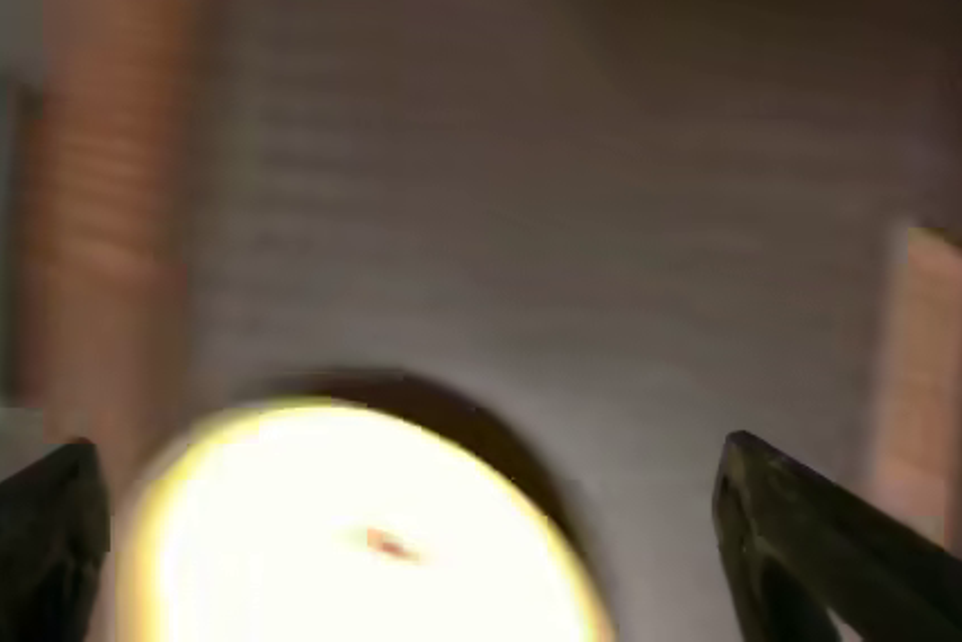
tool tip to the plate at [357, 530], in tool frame 1.7 centimetres left, 16.7 centimetres down and 15.3 centimetres forward
